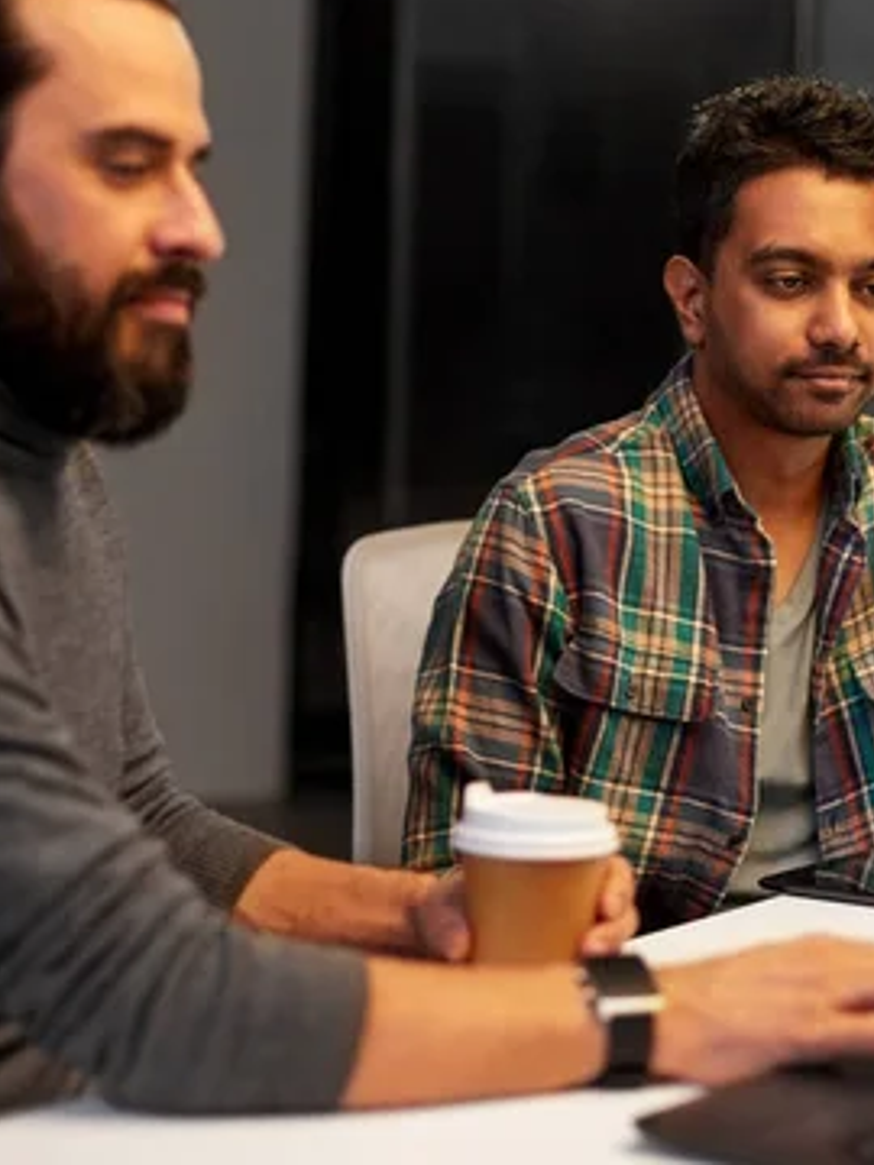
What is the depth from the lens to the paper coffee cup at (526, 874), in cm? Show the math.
Edge pixels: (532, 791), (532, 966)
Real size across the line of sight ≈ 9.7 cm
Size in the image = 966 - 791 = 175 px
Focal length ≈ 2270 px
Depth = focal length · real size / size in the image = 2270 · 9.7 / 175 = 125.8 cm
